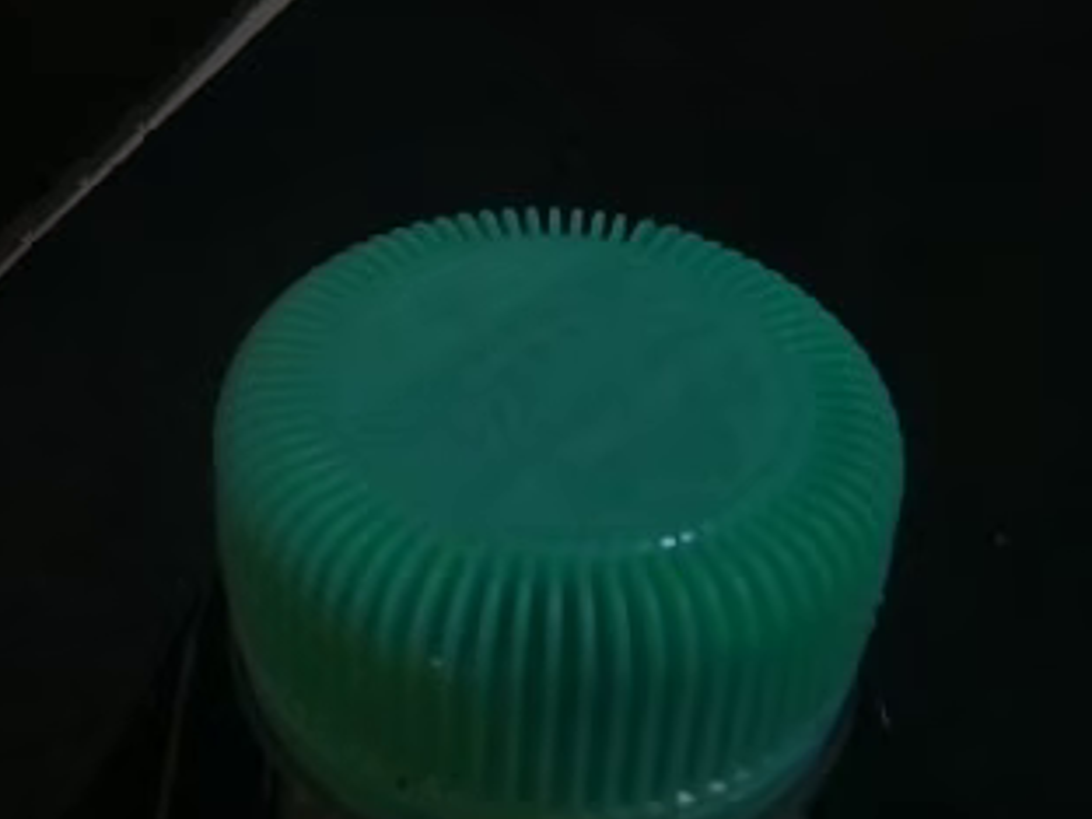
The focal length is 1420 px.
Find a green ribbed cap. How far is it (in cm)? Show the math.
Pixel: (565, 470)
Edge pixels: (222, 551), (887, 551)
Size in the image = 887 − 222 = 665 px
Real size ≈ 3.1 cm
Depth = focal length × real size / size in the image = 1420 × 3.1 / 665 = 6.6 cm
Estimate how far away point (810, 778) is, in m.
0.067
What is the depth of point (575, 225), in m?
0.079
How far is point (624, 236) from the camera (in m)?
0.077
